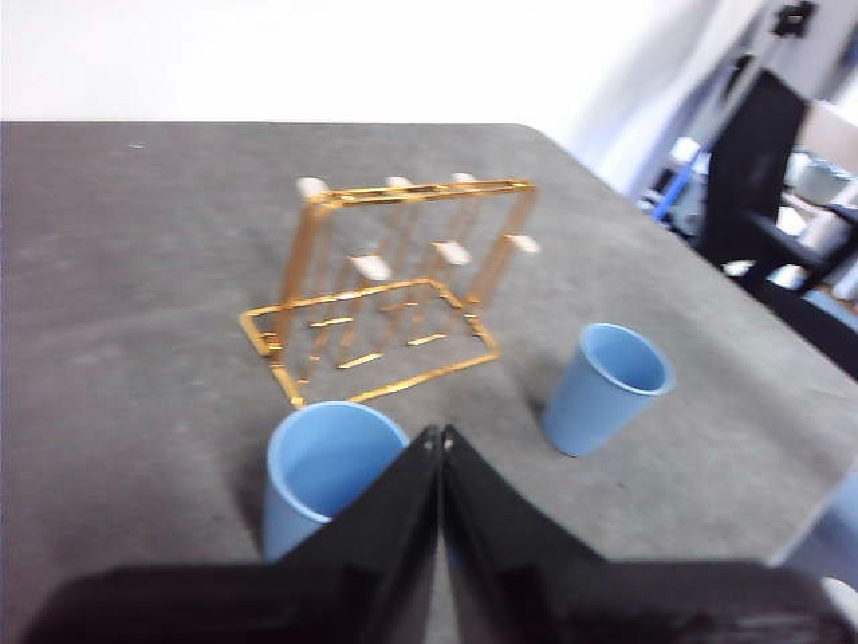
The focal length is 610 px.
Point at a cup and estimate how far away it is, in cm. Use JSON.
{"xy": [591, 383], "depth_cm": 49.4}
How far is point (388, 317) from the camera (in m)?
0.615
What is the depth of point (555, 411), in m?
0.549
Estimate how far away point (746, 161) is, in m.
1.550
